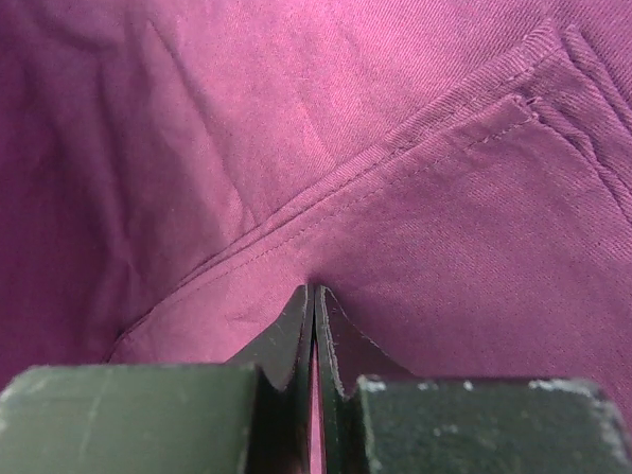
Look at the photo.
Tell me how much more distant pixel (467, 251) is than pixel (16, 393). Use a full sentence.
The range offset of pixel (467, 251) beyond pixel (16, 393) is 0.082 meters.
Checking: how far is pixel (134, 281) from my camera right now? Use a full sentence.
The camera sees pixel (134, 281) at a depth of 0.215 meters.
From this vantage point, how far off is pixel (112, 177)? Use a full sentence.
The distance between the lens and pixel (112, 177) is 0.198 meters.
Which has the larger distance to the camera, pixel (226, 118) or pixel (97, 207)? Use a full sentence.
Between pixel (226, 118) and pixel (97, 207), the object deeper in the scene is pixel (97, 207).
Depth of pixel (379, 132) from the viewer? Use a full sentence.
The range from the camera to pixel (379, 132) is 0.123 meters.
